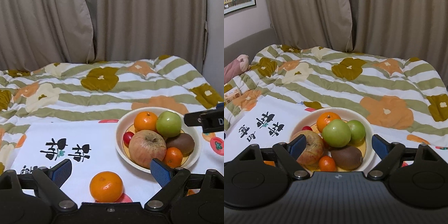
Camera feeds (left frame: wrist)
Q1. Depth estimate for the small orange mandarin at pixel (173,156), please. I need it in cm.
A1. 26.0 cm

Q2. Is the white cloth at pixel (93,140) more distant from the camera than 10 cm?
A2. Yep

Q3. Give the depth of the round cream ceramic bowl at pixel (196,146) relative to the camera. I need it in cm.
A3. 28.5 cm

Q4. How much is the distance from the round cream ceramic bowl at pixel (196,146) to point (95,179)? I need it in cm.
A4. 22.4 cm

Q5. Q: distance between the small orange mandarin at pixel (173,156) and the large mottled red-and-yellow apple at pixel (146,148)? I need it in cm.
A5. 6.3 cm

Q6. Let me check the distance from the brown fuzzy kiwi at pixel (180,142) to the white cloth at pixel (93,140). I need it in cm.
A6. 20.4 cm

